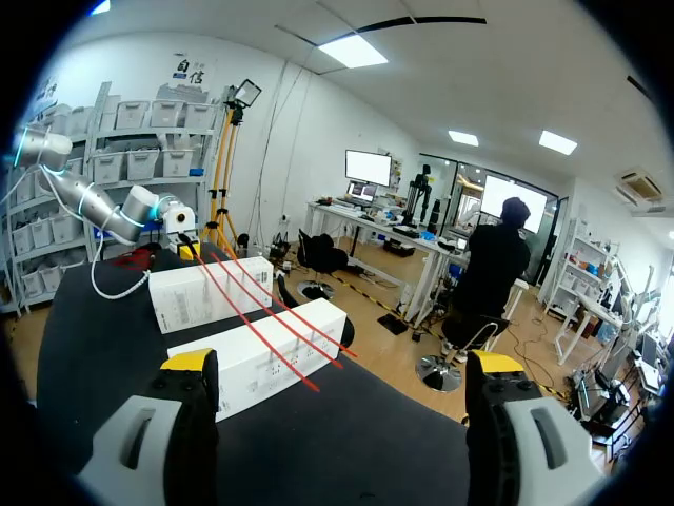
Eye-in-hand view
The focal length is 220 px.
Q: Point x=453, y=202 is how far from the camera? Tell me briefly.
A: 17 feet from the camera.
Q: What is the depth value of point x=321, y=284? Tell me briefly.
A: It's roughly 7 feet from the lens.
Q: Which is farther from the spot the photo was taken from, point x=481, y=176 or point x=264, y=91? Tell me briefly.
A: Point x=481, y=176 lies farther out.
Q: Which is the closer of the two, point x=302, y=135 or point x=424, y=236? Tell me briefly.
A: Point x=424, y=236 is nearer the lens.
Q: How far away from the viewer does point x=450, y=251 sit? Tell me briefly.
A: Point x=450, y=251 sits about 5 feet away.
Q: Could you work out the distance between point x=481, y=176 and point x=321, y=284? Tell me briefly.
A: roughly 17 feet
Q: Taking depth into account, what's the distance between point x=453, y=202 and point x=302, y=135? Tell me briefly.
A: Roughly 14 feet in a straight line.
